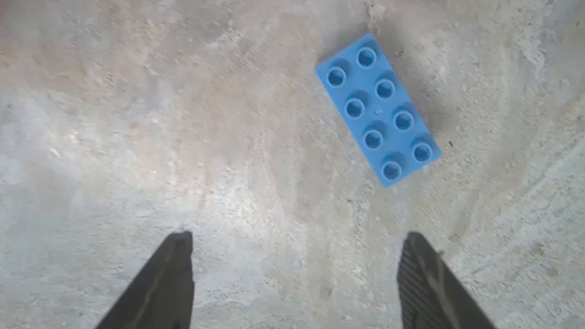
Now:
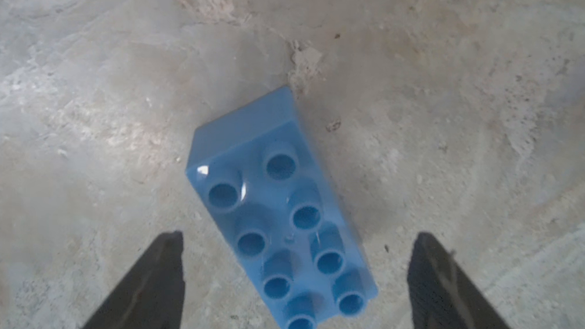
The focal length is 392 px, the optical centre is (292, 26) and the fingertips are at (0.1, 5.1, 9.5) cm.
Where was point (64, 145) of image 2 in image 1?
[245, 76]
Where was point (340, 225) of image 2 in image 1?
[410, 103]
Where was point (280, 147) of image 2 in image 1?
[365, 47]
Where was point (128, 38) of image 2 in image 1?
[277, 10]
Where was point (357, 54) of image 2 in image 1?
[407, 5]
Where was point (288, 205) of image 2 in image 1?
[374, 84]
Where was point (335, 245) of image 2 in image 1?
[406, 110]
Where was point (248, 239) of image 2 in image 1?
[353, 106]
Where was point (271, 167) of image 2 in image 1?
[361, 58]
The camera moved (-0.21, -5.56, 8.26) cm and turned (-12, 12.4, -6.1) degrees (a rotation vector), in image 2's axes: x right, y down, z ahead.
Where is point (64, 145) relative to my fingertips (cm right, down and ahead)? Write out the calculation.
Same point in image 1: (245, 76)
Lens distortion: small
With the camera's turn undone = (245, 76) rotated by (12, -12.4, 6.1) degrees = (154, -16)
Parallax in y = -16 - 145 = -161 px
Pixels from centre = -16 - 26 = -42 px
Depth = (focal length * move down - pixels from centre * move ahead) / parallax = (392 * (-5.56) - (-42) * 8.26) / (-161) = (-2179.52 - (-346.92)) / (-161) = -1832.6 / (-161) = 11.4 cm
Right of the camera ≈ -6.6 cm
Down from the camera ≈ 3.2 cm
Offset = (right, down, depth) - fingertips = (-6.6, 3.2, 11.4) - (0.1, 5.1, 9.5) = (-6.7, -1.9, 1.9) cm
Between the fingers? no
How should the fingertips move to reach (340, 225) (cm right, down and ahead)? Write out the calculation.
Same point in image 1: (410, 103)
Lens distortion: small
With the camera's turn undone = (410, 103) rotated by (12, -12.4, 6.1) degrees = (316, 25)
Parallax in y = 25 - 225 = -200 px
Pixels from centre = 25 - 26 = -1 px
Depth = (focal length * move down - pixels from centre * move ahead) / parallax = (392 * (-5.56) - (-1) * 8.26) / (-200) = (-2179.52 - (-8.26)) / (-200) = -2171.26 / (-200) = 10.9 cm
Right of the camera ≈ 1.3 cm
Down from the camera ≈ 5.1 cm
Offset = (right, down, depth) - fingertips = (1.3, 5.1, 10.9) - (0.1, 5.1, 9.5) = (1.2, 0.0, 1.4) cm
Between the fingers? maybe
